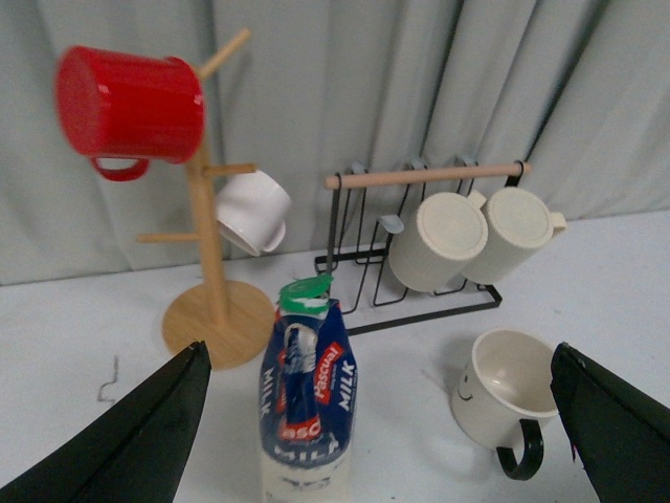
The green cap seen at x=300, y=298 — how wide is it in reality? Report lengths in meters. Roughly 0.029 meters.
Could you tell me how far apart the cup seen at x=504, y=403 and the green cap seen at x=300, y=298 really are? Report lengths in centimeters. They're about 21.3 centimeters apart.
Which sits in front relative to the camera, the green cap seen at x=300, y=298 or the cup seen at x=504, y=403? It's the green cap.
